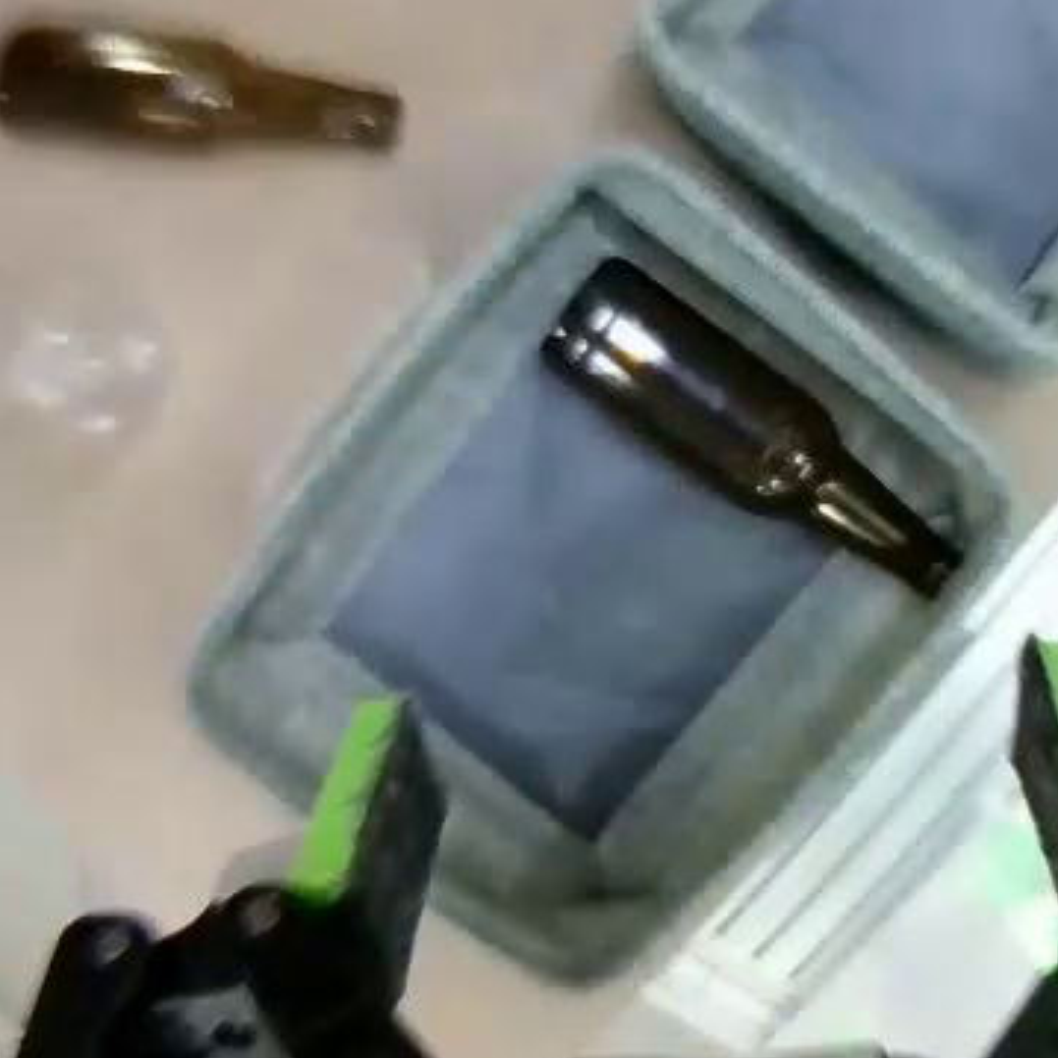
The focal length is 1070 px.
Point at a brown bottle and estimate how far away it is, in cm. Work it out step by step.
Location: (632, 346)
Edges: (722, 491), (797, 389)
Span in the image = √((797 − 722)² + (491 − 389)²) = 127 px
Real span ≈ 4.9 cm
Distance = focal length × real span / span in the image = 1070 × 4.9 / 127 = 41.3 cm
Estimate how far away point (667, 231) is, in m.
0.397
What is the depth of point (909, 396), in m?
0.387
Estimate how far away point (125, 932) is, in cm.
8.9
